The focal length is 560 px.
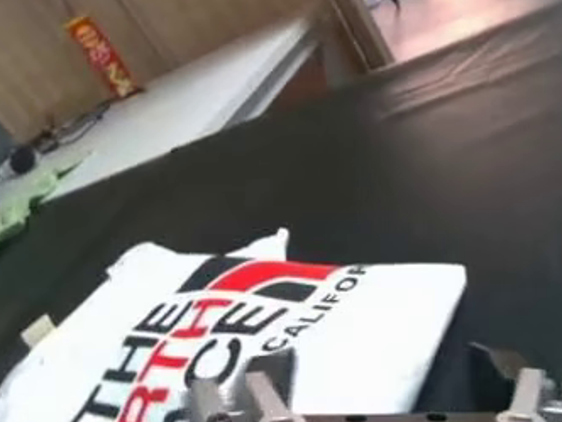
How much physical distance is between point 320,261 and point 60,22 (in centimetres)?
155.8

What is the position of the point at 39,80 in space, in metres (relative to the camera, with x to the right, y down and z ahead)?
(-0.724, -0.394, 1.815)

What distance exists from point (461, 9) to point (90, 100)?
2.390 meters

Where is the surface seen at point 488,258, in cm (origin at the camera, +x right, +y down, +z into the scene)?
(10.4, 2.4, 26.6)

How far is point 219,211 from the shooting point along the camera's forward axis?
0.511 m

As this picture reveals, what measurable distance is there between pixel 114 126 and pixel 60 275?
0.642 meters

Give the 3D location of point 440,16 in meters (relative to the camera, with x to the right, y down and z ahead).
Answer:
(0.992, -1.204, 3.375)

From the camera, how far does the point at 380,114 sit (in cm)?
48.0

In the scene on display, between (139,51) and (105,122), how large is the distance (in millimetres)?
381

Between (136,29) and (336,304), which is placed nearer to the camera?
(336,304)

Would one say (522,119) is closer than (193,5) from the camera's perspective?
Yes

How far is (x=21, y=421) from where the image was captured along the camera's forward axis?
0.304 m

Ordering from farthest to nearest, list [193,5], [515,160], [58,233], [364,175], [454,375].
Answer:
[193,5]
[58,233]
[364,175]
[515,160]
[454,375]

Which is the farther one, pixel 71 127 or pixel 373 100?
pixel 71 127

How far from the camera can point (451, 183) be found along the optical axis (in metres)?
0.336

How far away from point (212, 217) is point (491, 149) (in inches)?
10.12

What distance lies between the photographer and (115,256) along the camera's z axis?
0.566 m

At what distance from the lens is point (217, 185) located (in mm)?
566

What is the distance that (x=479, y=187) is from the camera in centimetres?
31.5

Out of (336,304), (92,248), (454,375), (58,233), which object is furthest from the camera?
(58,233)

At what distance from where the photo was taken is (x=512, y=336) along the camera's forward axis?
0.727 ft

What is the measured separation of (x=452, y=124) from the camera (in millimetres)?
393

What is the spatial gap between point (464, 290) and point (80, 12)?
157.8cm
